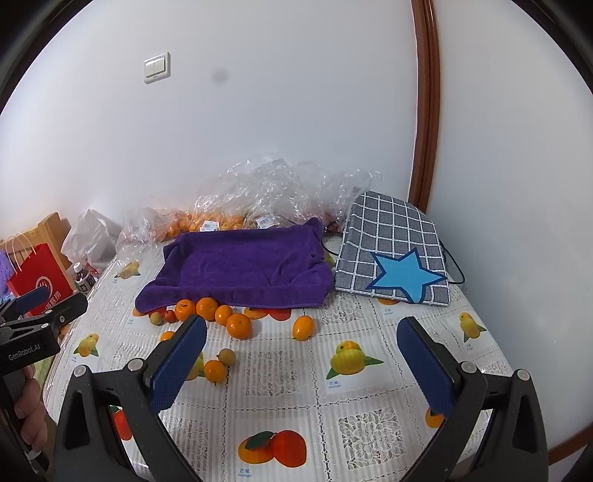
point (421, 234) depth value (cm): 50.5
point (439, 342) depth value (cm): 30.3
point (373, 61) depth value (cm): 46.7
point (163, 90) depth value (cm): 45.2
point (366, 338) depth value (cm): 33.8
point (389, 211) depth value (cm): 55.3
